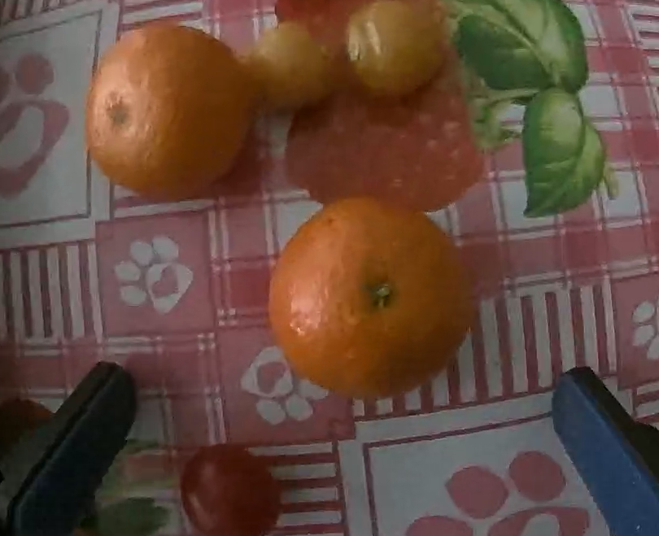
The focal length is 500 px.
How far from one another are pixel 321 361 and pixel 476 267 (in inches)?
1.75

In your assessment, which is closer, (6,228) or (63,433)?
(63,433)

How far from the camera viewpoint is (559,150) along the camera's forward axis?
0.369 feet

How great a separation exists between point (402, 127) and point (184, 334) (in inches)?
2.83

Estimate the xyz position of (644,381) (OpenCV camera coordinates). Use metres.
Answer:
(0.079, 0.030, 0.107)

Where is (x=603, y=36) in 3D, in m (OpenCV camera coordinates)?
(0.076, -0.063, 0.113)

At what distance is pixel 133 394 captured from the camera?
0.374 feet

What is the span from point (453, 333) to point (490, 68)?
0.225 ft

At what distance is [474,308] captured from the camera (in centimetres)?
11.1

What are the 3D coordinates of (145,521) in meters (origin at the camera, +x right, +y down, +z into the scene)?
(-0.048, 0.067, 0.114)

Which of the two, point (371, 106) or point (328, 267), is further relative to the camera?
point (371, 106)

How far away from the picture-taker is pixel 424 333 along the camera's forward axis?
0.292ft

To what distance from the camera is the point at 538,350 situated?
0.360ft

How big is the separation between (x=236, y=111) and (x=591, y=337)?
0.318 feet

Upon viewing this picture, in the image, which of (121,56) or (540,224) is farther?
(540,224)

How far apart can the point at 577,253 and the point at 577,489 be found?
6.0cm

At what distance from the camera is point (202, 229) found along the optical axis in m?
0.117

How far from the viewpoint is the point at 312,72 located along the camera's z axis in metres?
0.107

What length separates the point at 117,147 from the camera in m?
0.093

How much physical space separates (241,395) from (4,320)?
0.237 ft

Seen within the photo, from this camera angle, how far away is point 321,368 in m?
0.092
